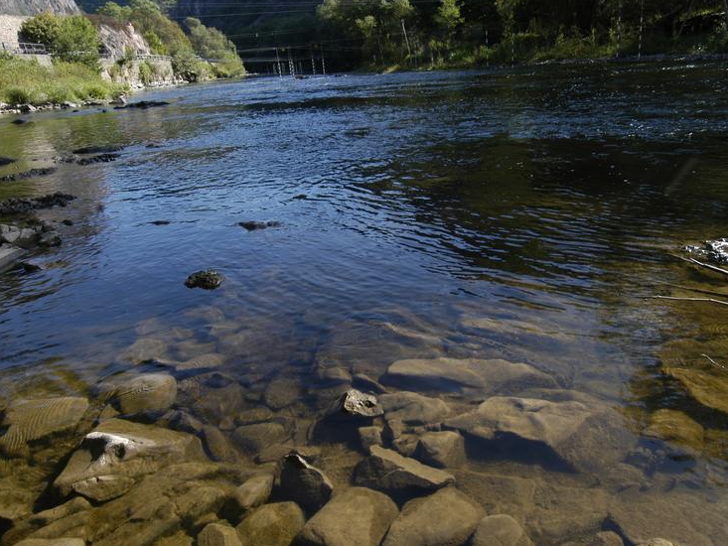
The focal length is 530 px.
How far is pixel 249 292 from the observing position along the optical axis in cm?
707

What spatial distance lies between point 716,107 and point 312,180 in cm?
1339

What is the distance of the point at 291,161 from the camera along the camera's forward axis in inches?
656

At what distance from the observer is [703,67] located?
28.6m

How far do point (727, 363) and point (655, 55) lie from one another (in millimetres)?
46098

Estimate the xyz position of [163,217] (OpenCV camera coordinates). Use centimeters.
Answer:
(-418, -117, 1148)

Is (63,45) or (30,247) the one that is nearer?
(30,247)

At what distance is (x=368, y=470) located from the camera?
374 centimetres

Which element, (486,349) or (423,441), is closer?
(423,441)

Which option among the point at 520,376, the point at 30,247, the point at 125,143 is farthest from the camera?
the point at 125,143

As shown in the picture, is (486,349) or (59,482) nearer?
(59,482)

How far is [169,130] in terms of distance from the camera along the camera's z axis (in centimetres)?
2827

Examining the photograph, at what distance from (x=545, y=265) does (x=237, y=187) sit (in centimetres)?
918

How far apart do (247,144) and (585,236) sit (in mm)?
16271

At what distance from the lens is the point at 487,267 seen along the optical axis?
22.8 ft

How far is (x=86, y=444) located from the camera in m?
4.22

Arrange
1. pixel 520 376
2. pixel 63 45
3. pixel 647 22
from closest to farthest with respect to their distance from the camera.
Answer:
pixel 520 376
pixel 647 22
pixel 63 45

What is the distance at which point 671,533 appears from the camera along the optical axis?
291 cm

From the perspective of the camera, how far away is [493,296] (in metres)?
6.09

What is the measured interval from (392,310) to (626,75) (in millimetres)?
29068

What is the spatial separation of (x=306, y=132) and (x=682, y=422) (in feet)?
67.6

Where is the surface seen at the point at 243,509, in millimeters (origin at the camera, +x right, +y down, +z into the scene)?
(-768, 1527, 3574)

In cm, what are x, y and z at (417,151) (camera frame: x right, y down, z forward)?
(158, -357, 1542)
